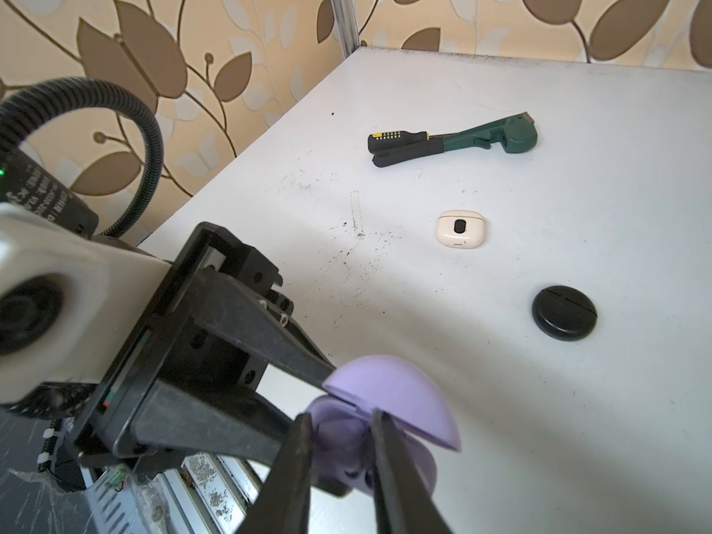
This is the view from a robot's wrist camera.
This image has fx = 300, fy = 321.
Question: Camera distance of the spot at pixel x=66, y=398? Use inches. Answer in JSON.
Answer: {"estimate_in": 4.6}

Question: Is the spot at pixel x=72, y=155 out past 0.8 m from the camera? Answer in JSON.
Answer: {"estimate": false}

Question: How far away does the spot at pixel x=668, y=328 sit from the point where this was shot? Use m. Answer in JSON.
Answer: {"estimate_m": 0.276}

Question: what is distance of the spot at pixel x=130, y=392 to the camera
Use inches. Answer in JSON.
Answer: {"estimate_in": 4.4}

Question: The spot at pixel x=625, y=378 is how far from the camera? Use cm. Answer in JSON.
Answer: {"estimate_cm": 26.4}

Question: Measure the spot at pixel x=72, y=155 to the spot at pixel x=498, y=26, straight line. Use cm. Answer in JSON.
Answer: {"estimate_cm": 75.5}

